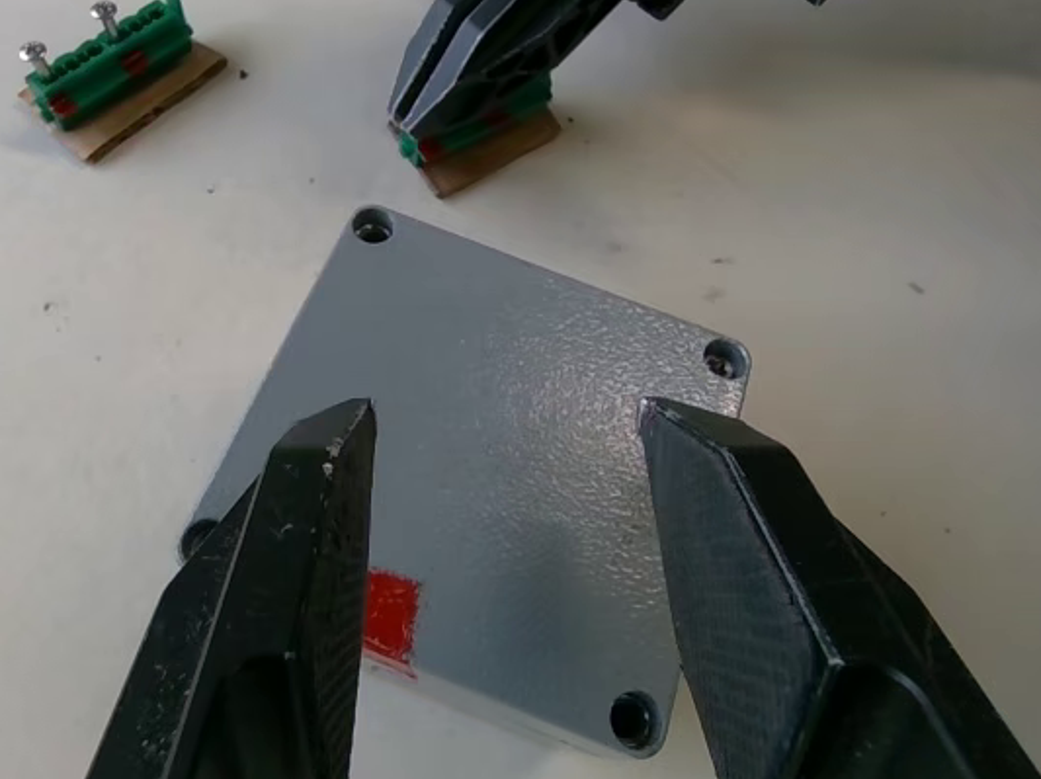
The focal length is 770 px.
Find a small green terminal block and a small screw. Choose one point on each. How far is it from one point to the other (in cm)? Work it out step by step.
Small green terminal block: pixel (141, 45), depth: about 20.7 cm
Small screw: pixel (32, 51), depth: about 19.0 cm
Gap across the image: about 2.3 cm
Depth gap = 20.7 - 19.0 = 1.7 cm
Distance = sqrt(gap across the image^2 + depth gap^2) = sqrt(2.3^2 + 1.7^2) = 2.9 cm
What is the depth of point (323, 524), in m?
0.068
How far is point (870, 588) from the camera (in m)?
0.062
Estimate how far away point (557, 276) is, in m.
0.139
